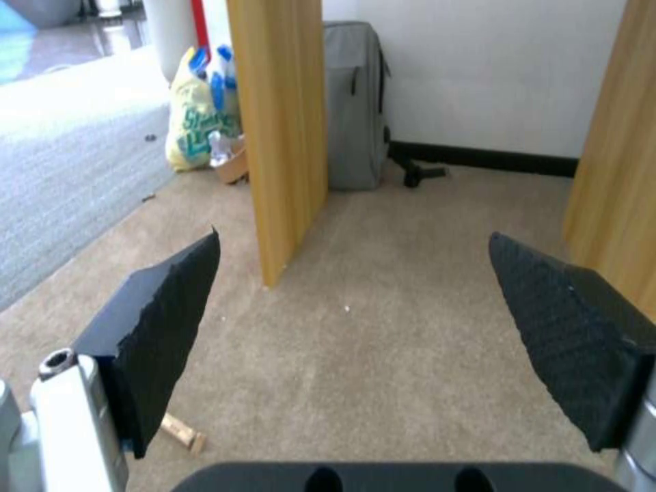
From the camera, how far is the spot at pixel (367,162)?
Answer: 1.015 m
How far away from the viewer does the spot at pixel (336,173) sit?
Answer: 1.045 m
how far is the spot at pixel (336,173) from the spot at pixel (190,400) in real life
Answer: 0.657 m
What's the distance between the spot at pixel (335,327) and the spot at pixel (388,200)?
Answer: 0.444 m
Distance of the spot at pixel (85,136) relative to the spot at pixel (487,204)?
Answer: 1.774 m
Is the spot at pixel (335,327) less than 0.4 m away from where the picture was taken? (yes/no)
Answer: no
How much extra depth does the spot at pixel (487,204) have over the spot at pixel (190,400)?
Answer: 0.389 m
